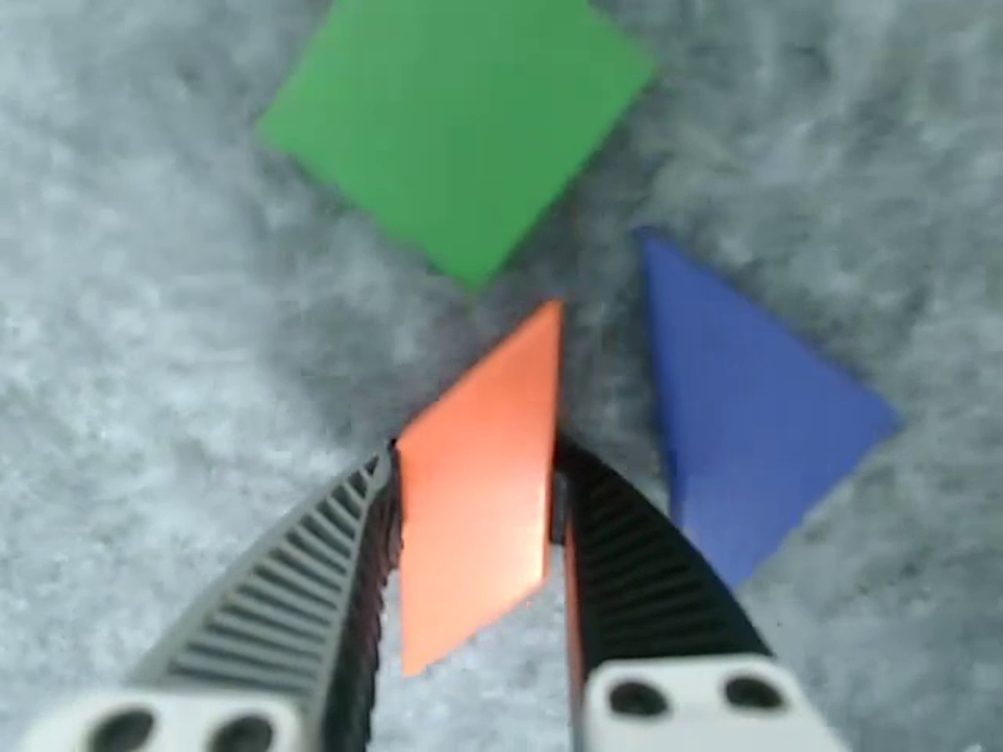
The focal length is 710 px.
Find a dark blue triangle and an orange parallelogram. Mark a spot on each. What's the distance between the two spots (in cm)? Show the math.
Dark blue triangle: pixel (745, 412), depth ≈ 10.6 cm
Orange parallelogram: pixel (478, 486), depth ≈ 11.5 cm
Difference across the image ≈ 4.2 cm
Depth difference = 11.5 − 10.6 = 0.9 cm
Straight-line distance = √(difference across the image² + depth difference²) = √(4.2² + 0.9²) = 4.3 cm
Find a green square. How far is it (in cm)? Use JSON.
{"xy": [455, 118], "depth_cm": 8.8}
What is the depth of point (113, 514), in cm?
12.3
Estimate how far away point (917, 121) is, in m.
0.099
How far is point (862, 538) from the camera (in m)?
0.129
